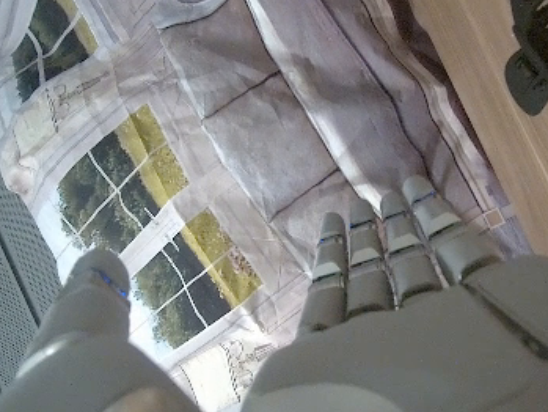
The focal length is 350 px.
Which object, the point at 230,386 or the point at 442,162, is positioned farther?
the point at 230,386

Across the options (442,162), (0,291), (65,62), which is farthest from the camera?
(0,291)

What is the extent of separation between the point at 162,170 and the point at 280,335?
0.988 feet

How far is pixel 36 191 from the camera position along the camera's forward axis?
2.262 feet

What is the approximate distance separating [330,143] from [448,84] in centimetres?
20.6

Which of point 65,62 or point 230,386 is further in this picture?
point 65,62

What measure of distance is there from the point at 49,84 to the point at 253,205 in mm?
441

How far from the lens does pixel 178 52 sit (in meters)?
0.610

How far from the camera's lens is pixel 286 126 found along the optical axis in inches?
21.71

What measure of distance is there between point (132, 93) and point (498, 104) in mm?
530

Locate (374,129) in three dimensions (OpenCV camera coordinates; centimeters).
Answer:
(16.1, -10.9, 54.2)

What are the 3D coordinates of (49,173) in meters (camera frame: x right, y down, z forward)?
(-0.369, -0.046, 0.675)

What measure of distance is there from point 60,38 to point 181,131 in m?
0.325

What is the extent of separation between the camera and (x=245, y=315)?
1.858 feet

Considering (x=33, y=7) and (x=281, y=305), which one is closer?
(x=281, y=305)

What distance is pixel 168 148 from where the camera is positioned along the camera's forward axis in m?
0.582

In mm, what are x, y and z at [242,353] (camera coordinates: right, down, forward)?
(-47, 221, 577)

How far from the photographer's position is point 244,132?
0.557m

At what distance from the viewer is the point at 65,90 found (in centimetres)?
69.1

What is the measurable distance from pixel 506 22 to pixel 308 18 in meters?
0.314

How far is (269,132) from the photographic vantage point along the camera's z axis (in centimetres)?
55.3

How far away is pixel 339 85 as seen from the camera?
541 mm

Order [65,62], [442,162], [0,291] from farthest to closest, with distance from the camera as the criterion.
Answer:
[0,291] → [65,62] → [442,162]
